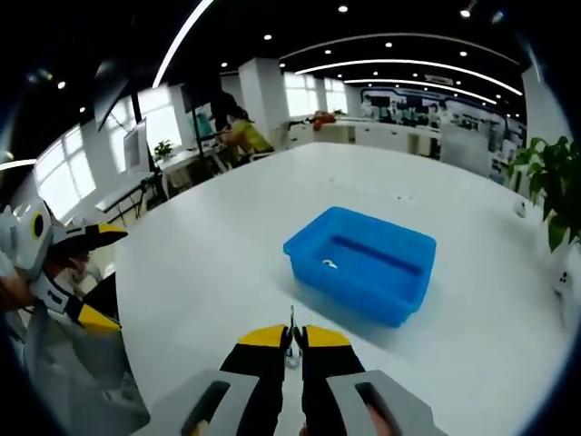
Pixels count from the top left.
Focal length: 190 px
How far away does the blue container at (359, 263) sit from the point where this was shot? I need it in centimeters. 25.8 centimeters
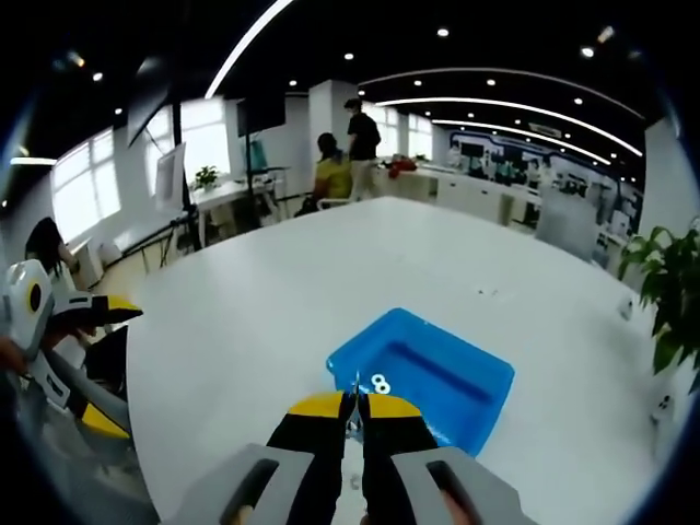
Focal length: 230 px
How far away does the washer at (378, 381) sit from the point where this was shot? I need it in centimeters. 24.9 centimeters
